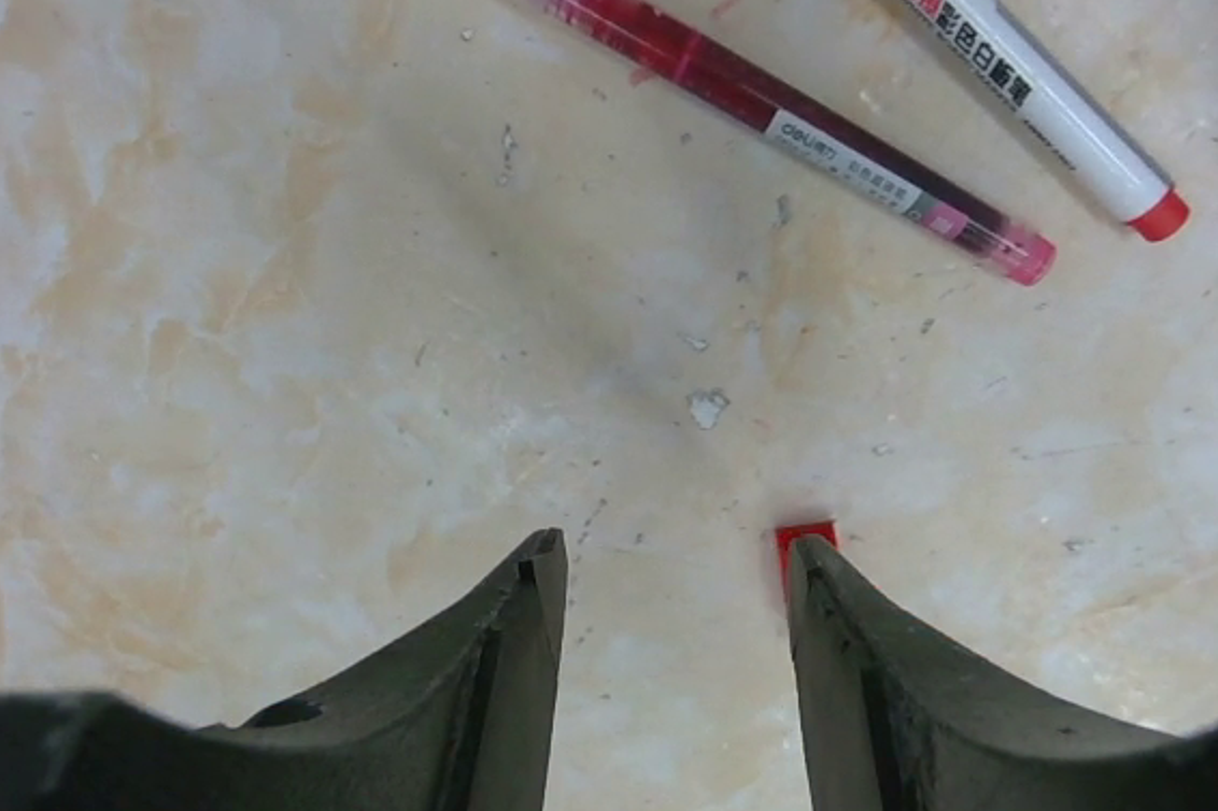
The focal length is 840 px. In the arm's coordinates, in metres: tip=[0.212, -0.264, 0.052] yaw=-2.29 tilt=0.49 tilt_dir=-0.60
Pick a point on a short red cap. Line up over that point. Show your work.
Short red cap: at (1167, 216)
Spot straight below the gripper: (692, 470)
Gap right in the picture ≈ 0.086 m
Gap up in the picture ≈ 0.055 m
Picture right, in the arm's axes = (cos(yaw), sin(yaw)) = (cos(-2.29), sin(-2.29)) = (-0.659, -0.752)
Picture up, in the arm's axes = (-sin(yaw), cos(yaw)) = (0.752, -0.659)
Move = gap right · picture right + gap up · picture up = 0.086 · (-0.659, -0.752) + 0.055 · (0.752, -0.659) = (-0.015, -0.101) m
Target = tip + move = (0.212, -0.264) + (-0.015, -0.101) = (0.197, -0.365) m
Distance to move = √((-0.015)² + (-0.101)²) = 0.102 m
Lined up already (within 0.02 m)? 0.102 ≥ 0.02, so no
